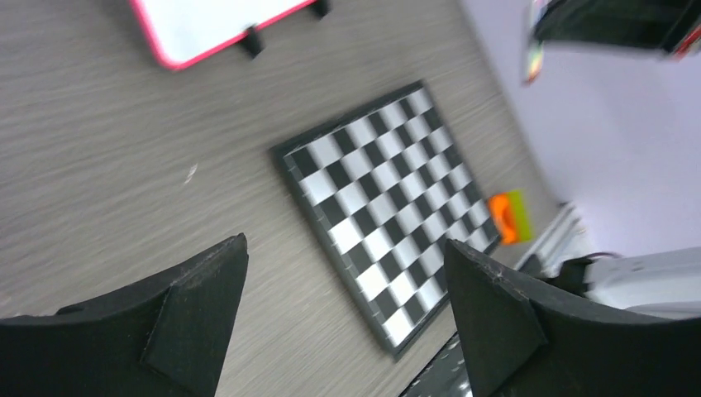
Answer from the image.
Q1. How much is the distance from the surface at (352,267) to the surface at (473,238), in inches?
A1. 9.5 in

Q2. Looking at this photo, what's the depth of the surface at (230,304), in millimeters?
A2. 126 mm

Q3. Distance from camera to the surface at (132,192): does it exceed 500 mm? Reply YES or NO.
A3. NO

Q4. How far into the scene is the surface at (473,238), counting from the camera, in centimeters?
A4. 59.0 cm

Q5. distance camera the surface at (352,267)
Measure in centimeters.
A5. 45.6 cm

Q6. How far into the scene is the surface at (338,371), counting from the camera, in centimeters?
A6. 43.6 cm

